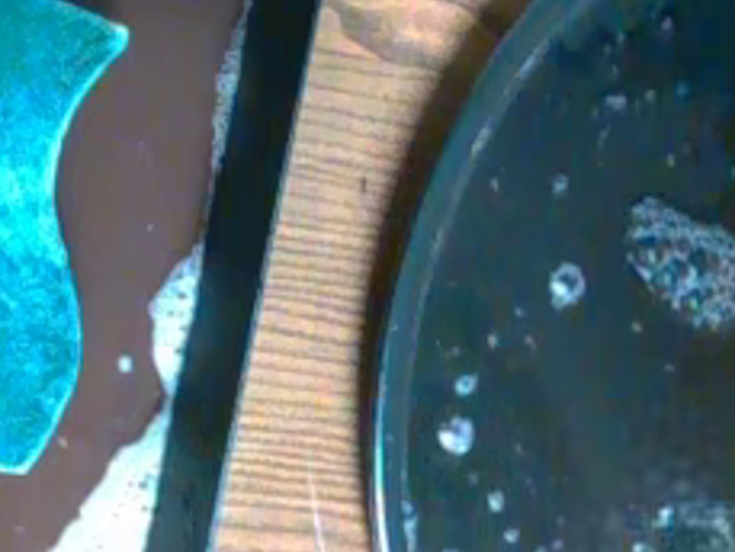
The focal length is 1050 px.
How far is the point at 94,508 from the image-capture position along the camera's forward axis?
27.8 cm

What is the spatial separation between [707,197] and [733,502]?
3.87 inches

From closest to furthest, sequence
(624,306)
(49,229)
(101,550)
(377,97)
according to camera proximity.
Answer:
(49,229)
(101,550)
(377,97)
(624,306)

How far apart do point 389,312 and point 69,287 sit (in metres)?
0.094

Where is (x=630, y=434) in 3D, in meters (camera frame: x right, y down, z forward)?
(0.078, 0.049, 0.350)

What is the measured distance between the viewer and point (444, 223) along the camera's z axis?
31.3 centimetres

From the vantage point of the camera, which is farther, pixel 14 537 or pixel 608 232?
pixel 608 232

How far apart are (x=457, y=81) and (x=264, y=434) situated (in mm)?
118

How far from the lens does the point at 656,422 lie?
1.162 ft

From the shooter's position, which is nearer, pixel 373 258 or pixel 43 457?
pixel 43 457

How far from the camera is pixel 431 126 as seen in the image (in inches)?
12.56

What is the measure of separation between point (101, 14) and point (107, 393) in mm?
102

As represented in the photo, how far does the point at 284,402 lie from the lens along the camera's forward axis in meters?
0.305

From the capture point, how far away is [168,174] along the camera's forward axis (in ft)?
0.920

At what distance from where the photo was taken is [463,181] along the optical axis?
31.4 cm

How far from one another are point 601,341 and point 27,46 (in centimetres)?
19.7

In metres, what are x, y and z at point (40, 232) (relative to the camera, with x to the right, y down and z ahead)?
(-0.079, -0.011, 0.244)

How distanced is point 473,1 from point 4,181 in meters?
0.154

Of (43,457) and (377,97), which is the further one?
(377,97)

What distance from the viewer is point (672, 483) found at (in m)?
0.359

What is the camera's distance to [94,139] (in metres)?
0.270

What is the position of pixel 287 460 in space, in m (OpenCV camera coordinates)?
(-0.024, 0.053, 0.307)

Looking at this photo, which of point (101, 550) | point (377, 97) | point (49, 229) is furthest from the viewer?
point (377, 97)
